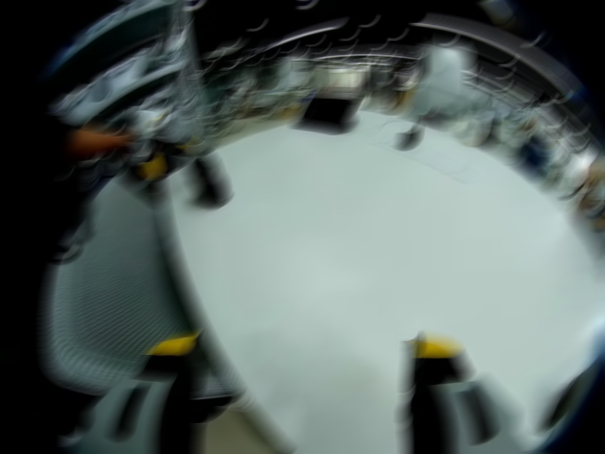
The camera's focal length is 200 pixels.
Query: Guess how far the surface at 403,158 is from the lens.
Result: 40.2 cm
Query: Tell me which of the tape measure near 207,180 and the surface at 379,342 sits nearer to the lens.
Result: the surface at 379,342
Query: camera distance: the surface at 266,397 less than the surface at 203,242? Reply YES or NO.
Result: YES
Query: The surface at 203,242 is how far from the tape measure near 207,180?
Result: 13.3 cm
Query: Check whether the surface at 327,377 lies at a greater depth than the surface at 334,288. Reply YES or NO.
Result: NO
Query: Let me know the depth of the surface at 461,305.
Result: 16.6 cm
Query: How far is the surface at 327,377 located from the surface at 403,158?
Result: 45.6 cm
